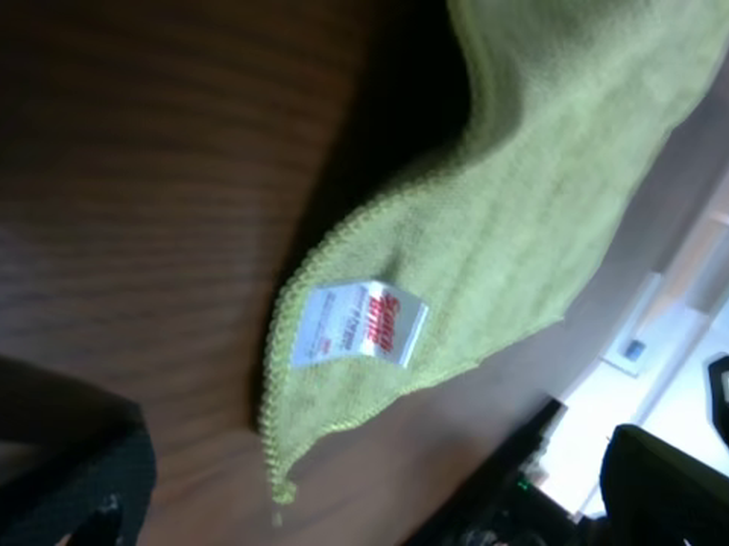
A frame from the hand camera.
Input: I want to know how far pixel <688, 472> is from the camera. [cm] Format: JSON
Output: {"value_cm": 7.1}
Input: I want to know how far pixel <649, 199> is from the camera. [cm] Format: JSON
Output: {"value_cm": 43.0}
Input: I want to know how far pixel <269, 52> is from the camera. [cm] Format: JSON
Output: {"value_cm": 7.7}
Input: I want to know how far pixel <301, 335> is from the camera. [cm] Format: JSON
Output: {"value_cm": 11.3}
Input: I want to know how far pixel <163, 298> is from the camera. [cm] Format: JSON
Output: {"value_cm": 8.6}
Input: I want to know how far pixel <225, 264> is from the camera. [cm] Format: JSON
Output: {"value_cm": 9.3}
